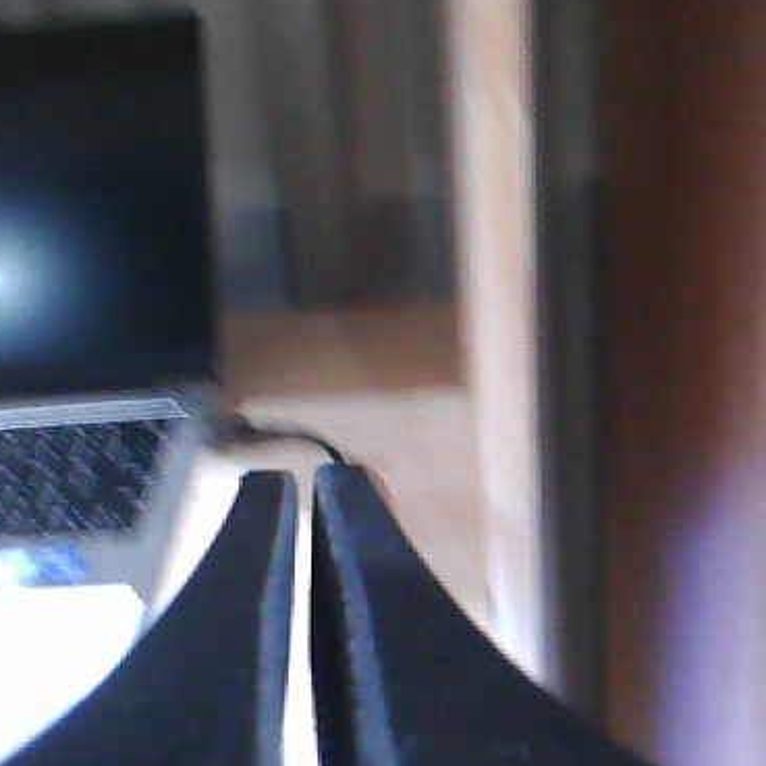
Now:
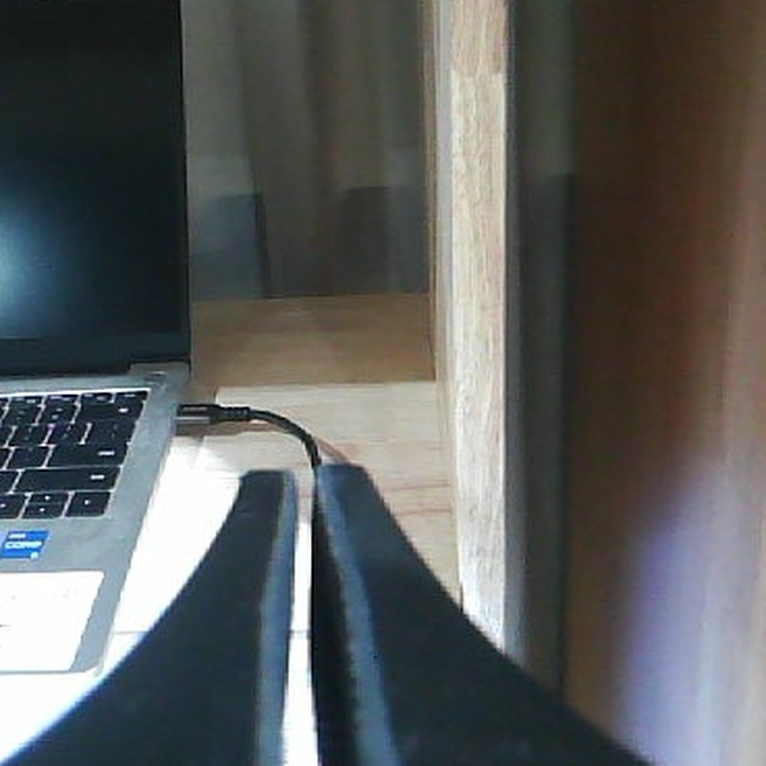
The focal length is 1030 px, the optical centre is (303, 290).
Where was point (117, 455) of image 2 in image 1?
[143, 469]
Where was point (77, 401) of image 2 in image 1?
[103, 416]
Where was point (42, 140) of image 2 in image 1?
[68, 163]
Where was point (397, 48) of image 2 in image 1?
[419, 59]
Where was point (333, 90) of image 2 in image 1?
[356, 103]
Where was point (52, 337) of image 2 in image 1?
[82, 357]
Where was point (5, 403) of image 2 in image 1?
[33, 419]
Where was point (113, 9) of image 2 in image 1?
[134, 31]
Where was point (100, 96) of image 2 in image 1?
[124, 118]
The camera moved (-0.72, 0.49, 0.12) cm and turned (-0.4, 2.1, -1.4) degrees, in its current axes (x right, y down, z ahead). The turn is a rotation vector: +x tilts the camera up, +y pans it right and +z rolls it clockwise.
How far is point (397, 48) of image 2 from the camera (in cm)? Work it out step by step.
In image 1: (419, 59)
Lens distortion: small
Corrected for the turn = (419, 59) rotated by (0.4, -2.1, 1.4) degrees = (387, 55)
Parallax in x = 387 - 397 = -10 px
Pixels from centre = 387 - 303 = 84 px
Depth = (focal length * move right - pixels from centre * move ahead) / parallax = (1030 * (-0.72) - 84 * 0.12) / (-10) = (-741.6 - 10.08) / (-10) = -751.68 / (-10) = 75.2 cm
